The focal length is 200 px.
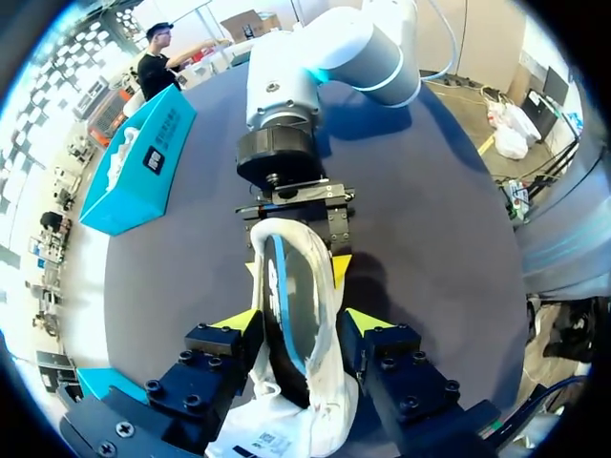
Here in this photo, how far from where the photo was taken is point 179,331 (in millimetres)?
267

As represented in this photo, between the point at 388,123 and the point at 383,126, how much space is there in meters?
0.01

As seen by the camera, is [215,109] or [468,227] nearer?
[468,227]

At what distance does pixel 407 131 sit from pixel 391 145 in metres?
0.05

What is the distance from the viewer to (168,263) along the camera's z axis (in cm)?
31.5

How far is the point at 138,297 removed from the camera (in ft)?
1.02

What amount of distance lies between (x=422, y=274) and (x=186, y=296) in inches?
13.98

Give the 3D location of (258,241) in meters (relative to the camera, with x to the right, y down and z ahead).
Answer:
(-0.037, 0.007, 0.160)

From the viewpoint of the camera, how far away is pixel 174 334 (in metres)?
0.27

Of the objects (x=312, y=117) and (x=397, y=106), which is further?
(x=397, y=106)

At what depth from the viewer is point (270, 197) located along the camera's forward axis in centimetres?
21.6

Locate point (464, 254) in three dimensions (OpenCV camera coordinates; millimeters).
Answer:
(219, 28, 210)

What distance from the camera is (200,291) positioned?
0.28 meters

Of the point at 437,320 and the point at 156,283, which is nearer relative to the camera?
the point at 437,320

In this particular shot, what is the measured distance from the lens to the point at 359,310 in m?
0.23

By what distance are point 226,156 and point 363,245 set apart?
308mm

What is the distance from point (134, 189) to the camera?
10.91 inches
